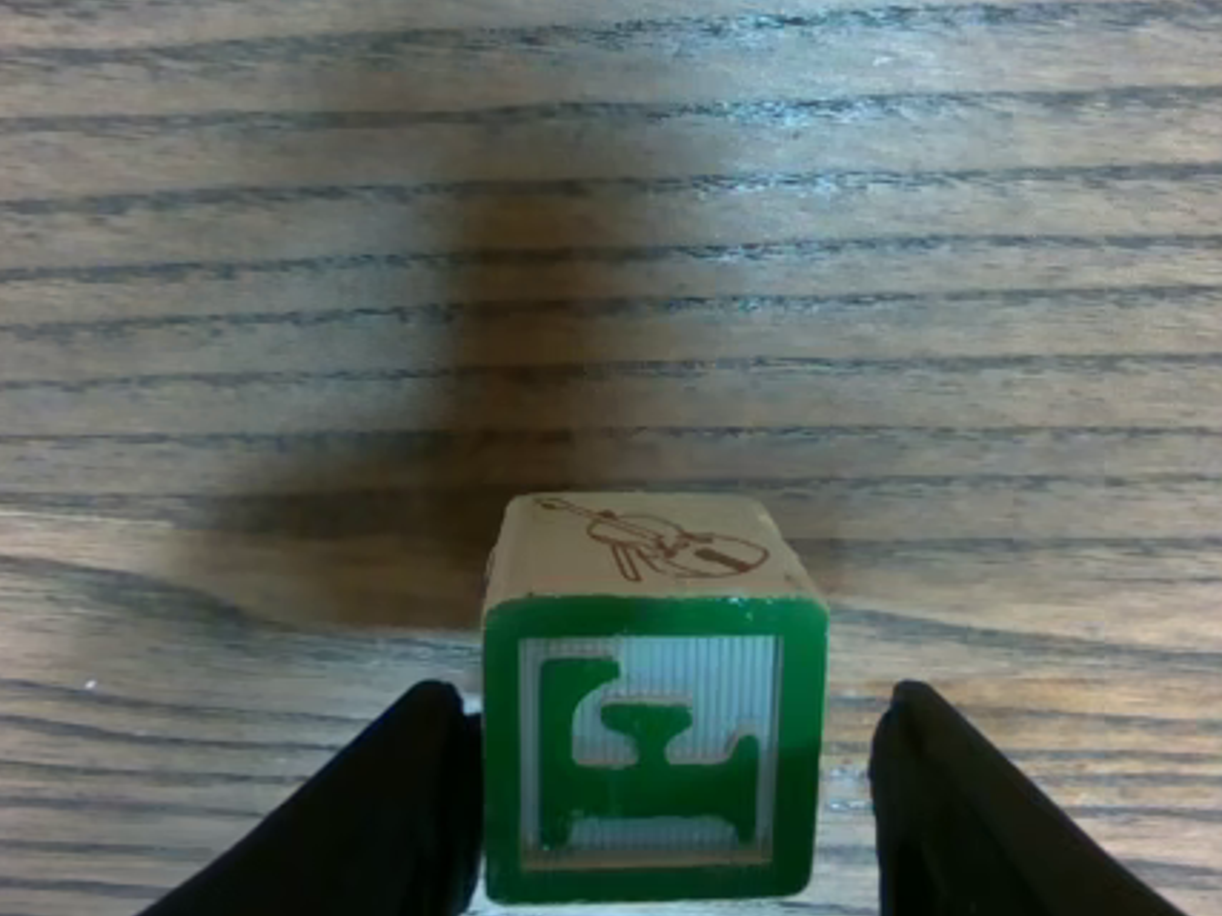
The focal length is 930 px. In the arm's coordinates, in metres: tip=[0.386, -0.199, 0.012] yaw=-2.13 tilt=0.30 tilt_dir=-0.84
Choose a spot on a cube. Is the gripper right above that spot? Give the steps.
Cube: pixel (656, 622)
Going straight down, the gripper lands at: (639, 734)
Offset right in the picture ≈ 0.000 m
Offset up in the picture ≈ 0.019 m
Picture right, in the arm's axes = (cos(yaw), sin(yaw)) = (cos(-2.13), sin(-2.13)) = (-0.531, -0.848)
Picture up, in the arm's axes = (-sin(yaw), cos(yaw)) = (0.848, -0.531)
Move = offset right * picture right + offset up * picture up = 0.000 * (-0.531, -0.848) + 0.019 * (0.848, -0.531) = (0.016, -0.010) m
Target = tip + move = (0.386, -0.199) + (0.016, -0.010) = (0.402, -0.209) m
Length of the move = sqrt(0.016^2 + (-0.010)^2) = 0.019 m
Lined up (within 0.02 m)? 0.019 < 0.02, so yes
